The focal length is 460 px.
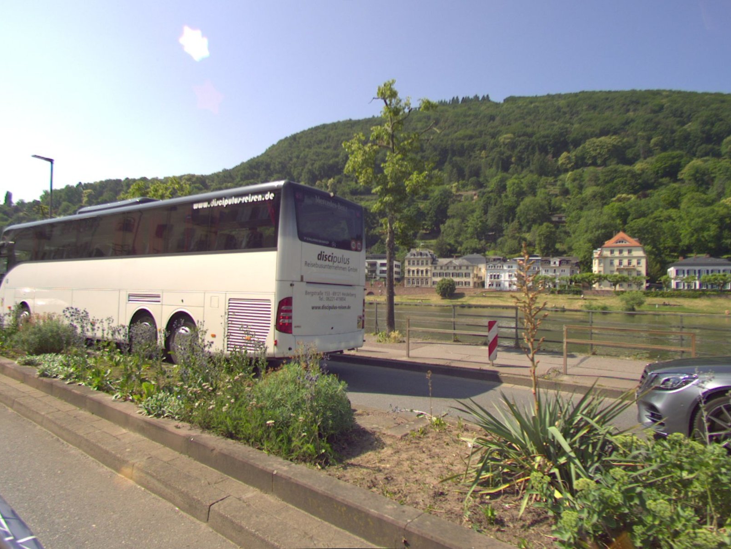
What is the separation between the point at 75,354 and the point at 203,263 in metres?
2.89

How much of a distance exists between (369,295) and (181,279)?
369 centimetres

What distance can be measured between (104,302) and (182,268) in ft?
9.76

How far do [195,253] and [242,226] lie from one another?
1.96 meters

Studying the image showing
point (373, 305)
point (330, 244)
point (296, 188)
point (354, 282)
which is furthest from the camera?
point (373, 305)

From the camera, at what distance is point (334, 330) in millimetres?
8041

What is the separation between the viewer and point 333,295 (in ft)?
26.2

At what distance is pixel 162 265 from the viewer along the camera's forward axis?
30.2 ft

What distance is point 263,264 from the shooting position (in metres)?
7.61

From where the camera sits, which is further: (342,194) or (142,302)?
(142,302)

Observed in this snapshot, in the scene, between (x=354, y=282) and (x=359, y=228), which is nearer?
(x=354, y=282)

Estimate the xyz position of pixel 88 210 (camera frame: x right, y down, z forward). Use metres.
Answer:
(-7.07, -1.58, 11.40)

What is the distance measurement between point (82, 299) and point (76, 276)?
2.18 feet

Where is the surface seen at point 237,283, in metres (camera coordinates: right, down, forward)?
(-2.25, 0.16, 7.95)

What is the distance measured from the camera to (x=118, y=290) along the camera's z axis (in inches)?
394

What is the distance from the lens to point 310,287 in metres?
7.53

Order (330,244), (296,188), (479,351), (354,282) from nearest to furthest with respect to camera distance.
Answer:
(296,188) → (330,244) → (354,282) → (479,351)

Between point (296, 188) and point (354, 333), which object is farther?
point (354, 333)

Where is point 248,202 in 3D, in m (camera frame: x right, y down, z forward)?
(-2.08, -1.23, 8.03)

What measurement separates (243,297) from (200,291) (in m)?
1.22

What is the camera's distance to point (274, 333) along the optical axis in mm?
7451

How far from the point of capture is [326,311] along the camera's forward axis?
785cm

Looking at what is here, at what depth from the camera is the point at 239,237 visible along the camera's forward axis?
8.49 m
